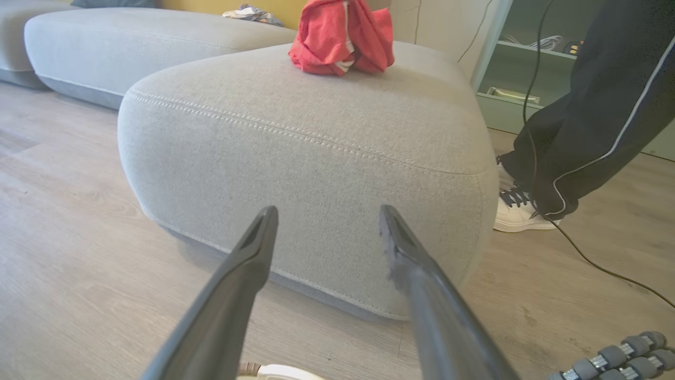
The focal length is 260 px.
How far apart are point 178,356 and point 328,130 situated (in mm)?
257

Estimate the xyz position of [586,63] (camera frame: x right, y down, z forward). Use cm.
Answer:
(56.5, -26.9, 55.4)

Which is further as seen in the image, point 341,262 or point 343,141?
point 341,262

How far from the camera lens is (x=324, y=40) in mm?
348

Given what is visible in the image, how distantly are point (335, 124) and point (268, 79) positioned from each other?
0.452 ft

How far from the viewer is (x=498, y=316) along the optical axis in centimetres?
50.3

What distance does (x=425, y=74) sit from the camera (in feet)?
1.62

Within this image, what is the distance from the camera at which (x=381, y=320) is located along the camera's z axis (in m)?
0.43

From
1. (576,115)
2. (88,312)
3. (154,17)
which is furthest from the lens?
(154,17)

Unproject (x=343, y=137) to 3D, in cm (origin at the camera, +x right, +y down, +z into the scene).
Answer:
(0.9, -5.0, 28.7)

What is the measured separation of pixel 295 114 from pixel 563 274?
758 mm

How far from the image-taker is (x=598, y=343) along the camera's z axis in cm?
47.8

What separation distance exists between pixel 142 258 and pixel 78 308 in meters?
0.12

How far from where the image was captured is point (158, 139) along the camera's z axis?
34.8 cm

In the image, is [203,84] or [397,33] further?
[397,33]

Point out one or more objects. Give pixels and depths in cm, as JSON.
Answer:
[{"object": "clothing", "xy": [321, 39], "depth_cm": 34.9}, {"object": "seat", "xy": [316, 159], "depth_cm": 28.9}]

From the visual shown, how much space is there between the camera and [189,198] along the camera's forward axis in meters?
0.38

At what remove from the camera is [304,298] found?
19.15 inches
